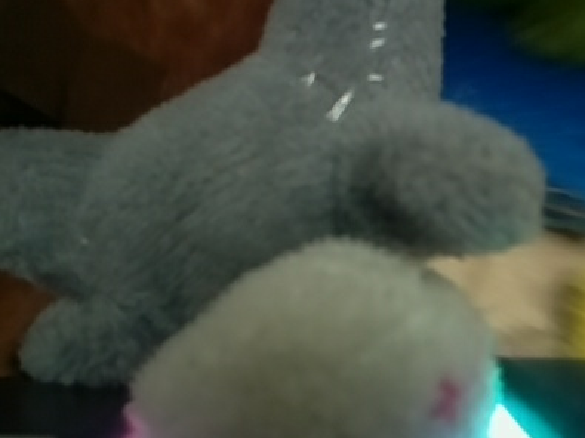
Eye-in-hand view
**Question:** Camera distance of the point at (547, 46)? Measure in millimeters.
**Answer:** 84 mm.

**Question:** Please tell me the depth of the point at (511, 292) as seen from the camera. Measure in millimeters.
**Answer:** 100 mm.

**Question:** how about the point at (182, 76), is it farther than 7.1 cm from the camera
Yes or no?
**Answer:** Yes.

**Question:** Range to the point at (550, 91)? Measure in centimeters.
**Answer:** 8.6 cm.

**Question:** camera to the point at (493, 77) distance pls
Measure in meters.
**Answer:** 0.089 m.

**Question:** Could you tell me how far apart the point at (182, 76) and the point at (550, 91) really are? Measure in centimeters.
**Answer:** 8.5 cm.

